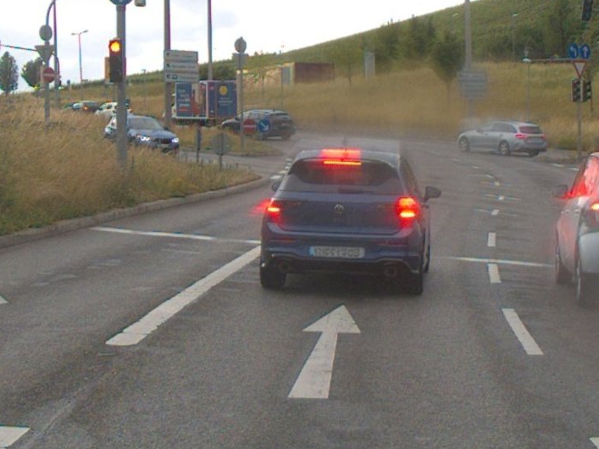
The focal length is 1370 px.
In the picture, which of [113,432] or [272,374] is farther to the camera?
[272,374]

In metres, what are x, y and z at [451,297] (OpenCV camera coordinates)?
(1.56, 0.71, 14.15)

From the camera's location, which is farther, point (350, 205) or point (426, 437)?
point (350, 205)

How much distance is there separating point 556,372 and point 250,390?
2289 mm

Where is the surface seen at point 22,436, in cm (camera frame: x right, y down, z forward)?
(-146, 107, 727)

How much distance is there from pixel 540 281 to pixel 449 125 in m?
62.0

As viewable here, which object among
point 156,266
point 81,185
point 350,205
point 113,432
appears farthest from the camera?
point 81,185

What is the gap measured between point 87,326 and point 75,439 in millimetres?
4456

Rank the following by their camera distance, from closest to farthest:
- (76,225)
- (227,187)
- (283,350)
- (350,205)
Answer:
(283,350) → (350,205) → (76,225) → (227,187)

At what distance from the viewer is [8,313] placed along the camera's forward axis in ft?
39.6

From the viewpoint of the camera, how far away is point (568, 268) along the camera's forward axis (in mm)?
16256

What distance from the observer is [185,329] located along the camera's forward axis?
1127 centimetres

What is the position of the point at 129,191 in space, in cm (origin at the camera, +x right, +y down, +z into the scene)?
(-317, -60, 2547)

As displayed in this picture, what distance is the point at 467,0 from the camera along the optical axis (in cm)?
7639

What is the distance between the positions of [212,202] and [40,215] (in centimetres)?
945

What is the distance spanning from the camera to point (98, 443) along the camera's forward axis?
23.0 ft

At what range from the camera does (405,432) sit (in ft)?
24.4

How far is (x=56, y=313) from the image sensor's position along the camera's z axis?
12.3 meters

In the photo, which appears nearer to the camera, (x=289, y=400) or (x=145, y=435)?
(x=145, y=435)

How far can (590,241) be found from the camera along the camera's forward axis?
44.6ft

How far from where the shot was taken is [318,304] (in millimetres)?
13569

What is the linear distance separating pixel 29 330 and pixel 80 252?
688cm

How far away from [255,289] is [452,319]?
9.69ft
